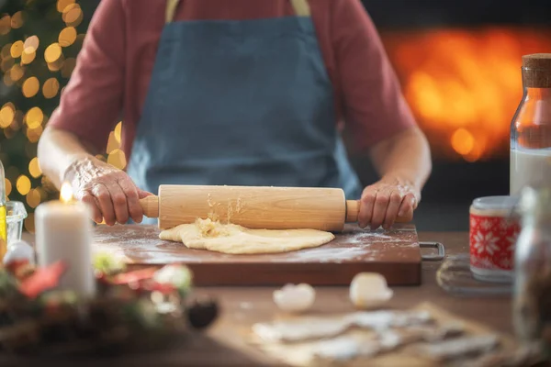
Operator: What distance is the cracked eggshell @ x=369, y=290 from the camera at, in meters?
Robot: approx. 1.402m
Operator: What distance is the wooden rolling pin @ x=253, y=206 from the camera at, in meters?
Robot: approx. 1.717m
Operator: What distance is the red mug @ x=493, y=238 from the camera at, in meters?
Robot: approx. 1.474m
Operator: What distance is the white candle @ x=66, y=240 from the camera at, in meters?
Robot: approx. 1.329m
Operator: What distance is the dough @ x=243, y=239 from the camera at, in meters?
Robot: approx. 1.628m
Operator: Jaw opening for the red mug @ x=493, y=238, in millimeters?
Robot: approx. 55mm
